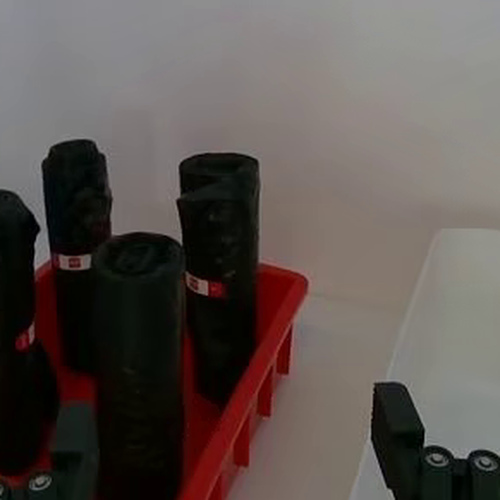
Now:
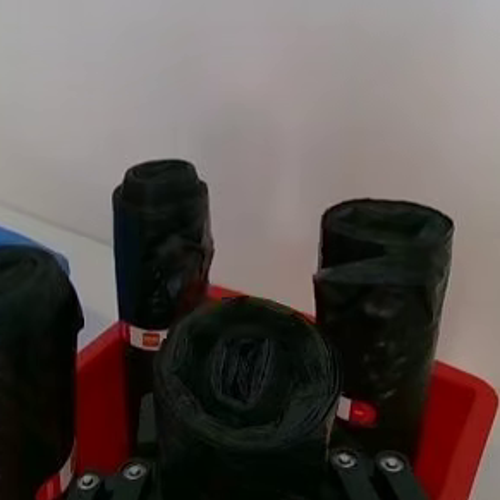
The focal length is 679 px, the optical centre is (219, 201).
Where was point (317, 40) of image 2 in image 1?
[175, 55]
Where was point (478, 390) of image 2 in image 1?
[294, 279]
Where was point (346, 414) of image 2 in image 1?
[206, 291]
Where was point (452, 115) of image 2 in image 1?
[271, 103]
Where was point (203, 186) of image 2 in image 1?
[102, 156]
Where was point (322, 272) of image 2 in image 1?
[181, 196]
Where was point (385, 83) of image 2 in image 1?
[225, 83]
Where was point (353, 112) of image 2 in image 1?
[205, 105]
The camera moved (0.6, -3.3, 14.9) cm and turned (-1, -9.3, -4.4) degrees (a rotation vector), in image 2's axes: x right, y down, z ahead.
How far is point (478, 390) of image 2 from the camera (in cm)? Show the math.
Same point in image 1: (294, 279)
Lens distortion: small
Corrected for the turn = (294, 279) rotated by (1, 9.3, 4.4) degrees = (402, 279)
Parallax in y = 279 - 390 = -111 px
Pixels from centre = 279 - 201 = 78 px
Depth = (focal length * move down - pixels from centre * move ahead) / parallax = (679 * (-3.3) - 78 * 14.9) / (-111) = (-2240.7 - 1162.2) / (-111) = -3402.9 / (-111) = 30.7 cm
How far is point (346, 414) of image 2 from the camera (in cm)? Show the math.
Same point in image 1: (206, 291)
Lens distortion: small
Corrected for the turn = (206, 291) rotated by (1, 9.3, 4.4) degrees = (310, 283)
Parallax in y = 283 - 414 = -131 px
Pixels from centre = 283 - 201 = 82 px
Depth = (focal length * move down - pixels from centre * move ahead) / parallax = (679 * (-3.3) - 82 * 14.9) / (-131) = (-2240.7 - 1221.8) / (-131) = -3462.5 / (-131) = 26.4 cm
